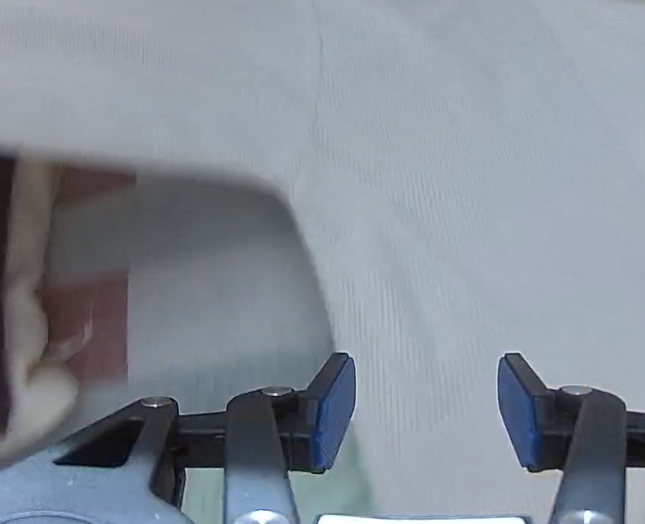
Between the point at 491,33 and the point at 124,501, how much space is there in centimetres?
35.7

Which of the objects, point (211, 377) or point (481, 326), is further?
point (211, 377)

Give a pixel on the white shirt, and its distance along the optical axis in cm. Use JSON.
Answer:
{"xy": [525, 194], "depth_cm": 28.1}

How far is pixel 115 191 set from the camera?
359mm

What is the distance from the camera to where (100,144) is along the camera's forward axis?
0.240 metres

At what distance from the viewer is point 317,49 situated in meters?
0.317

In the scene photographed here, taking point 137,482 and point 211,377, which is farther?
point 211,377

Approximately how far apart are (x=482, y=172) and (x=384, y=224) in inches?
2.60

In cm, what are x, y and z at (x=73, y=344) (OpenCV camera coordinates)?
(-15.4, 5.0, 31.2)

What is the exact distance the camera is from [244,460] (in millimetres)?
82

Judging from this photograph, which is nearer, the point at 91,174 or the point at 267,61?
the point at 267,61

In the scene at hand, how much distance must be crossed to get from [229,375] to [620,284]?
8.14 inches

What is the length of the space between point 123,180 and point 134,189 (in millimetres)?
14

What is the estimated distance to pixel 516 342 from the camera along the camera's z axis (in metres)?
0.235

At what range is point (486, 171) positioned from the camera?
289 millimetres

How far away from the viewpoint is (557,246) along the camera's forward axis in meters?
0.263

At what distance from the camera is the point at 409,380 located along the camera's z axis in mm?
225

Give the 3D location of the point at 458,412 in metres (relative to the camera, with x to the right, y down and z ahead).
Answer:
(0.054, 0.062, 0.217)
